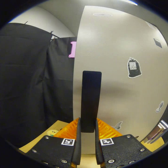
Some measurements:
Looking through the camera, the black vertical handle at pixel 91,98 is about 12.5 cm away.
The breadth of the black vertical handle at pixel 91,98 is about 2.9 cm.
